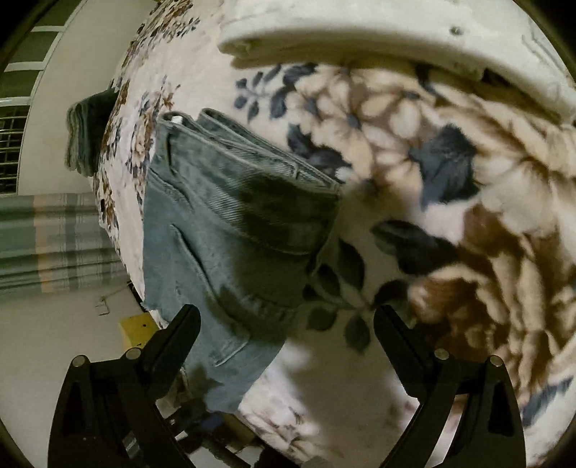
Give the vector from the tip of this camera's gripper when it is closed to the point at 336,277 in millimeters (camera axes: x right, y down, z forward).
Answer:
(32, -14, 12)

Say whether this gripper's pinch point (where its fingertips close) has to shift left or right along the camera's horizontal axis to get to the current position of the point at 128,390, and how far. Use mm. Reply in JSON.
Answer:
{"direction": "left", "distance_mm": 49}

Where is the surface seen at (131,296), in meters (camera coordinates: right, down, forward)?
(-1.211, 0.414, 1.404)

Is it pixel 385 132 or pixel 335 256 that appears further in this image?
pixel 335 256

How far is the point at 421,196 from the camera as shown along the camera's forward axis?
10.4 centimetres

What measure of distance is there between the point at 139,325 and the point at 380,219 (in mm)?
1207

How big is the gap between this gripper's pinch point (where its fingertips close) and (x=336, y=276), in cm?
3.7

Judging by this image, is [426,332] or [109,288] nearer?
[426,332]

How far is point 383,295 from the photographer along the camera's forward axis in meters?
0.124

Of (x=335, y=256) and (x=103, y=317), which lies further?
(x=103, y=317)

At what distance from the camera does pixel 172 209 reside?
0.642 ft

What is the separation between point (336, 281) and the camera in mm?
142

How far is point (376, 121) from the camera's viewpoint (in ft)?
0.362

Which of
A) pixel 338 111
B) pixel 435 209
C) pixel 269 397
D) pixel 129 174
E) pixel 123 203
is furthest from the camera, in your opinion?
pixel 123 203

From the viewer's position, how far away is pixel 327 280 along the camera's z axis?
0.477 feet

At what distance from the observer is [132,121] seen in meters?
0.339

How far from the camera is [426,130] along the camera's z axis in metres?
0.092

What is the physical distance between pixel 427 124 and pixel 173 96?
1.042ft

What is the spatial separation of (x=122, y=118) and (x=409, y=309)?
2.244 ft

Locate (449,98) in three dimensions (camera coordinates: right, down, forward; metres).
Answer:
(0.093, -0.082, 0.078)

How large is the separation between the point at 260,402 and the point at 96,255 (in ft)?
5.096

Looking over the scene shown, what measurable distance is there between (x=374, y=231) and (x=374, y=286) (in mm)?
34

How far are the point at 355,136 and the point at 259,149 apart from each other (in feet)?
0.226

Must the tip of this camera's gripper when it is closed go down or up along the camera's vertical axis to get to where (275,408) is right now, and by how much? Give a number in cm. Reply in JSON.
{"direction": "down", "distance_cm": 15.5}

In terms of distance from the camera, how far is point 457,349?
93 millimetres

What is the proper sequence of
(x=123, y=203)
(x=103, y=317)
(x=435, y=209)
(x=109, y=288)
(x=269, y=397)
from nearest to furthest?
(x=435, y=209), (x=269, y=397), (x=123, y=203), (x=103, y=317), (x=109, y=288)

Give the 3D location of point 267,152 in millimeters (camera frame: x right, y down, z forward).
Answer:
(-13, -64, 148)
